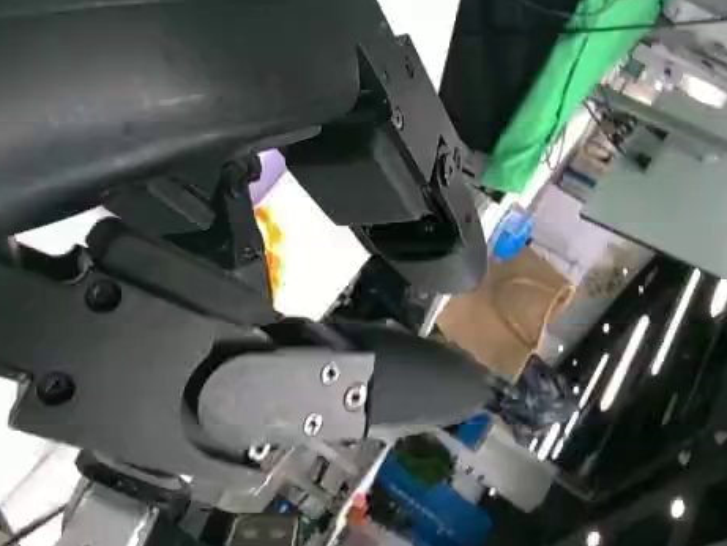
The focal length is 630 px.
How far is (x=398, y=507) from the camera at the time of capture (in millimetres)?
6507

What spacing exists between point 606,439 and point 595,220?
4843 mm

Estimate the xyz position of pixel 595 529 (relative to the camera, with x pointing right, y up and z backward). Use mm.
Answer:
(1797, -1997, -4764)

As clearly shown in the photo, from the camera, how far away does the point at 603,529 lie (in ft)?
15.34

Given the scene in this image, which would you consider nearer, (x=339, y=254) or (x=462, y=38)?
(x=339, y=254)

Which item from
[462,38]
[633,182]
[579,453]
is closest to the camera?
[462,38]

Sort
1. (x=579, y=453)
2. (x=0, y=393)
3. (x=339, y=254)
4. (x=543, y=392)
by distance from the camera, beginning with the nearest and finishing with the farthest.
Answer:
(x=0, y=393) < (x=339, y=254) < (x=543, y=392) < (x=579, y=453)

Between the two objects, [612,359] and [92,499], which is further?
[612,359]

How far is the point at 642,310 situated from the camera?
6.01 meters

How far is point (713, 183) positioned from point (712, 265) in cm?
22.0

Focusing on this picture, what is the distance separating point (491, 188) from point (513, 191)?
0.04 metres

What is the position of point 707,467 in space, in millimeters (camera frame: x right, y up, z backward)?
(2219, -1264, -3952)

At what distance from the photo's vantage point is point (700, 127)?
1.41 meters

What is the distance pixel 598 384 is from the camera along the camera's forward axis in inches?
238.06

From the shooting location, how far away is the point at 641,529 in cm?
441.9

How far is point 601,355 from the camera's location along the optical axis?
6.29 m

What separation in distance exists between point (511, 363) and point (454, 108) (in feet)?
2.27

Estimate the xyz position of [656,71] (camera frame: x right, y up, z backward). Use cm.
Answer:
(79.3, 54.7, -166.3)

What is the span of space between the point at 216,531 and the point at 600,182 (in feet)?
3.95

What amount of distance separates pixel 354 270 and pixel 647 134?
3.143 feet

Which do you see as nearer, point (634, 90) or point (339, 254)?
point (339, 254)

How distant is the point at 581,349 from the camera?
6623 mm

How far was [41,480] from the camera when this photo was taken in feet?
1.40
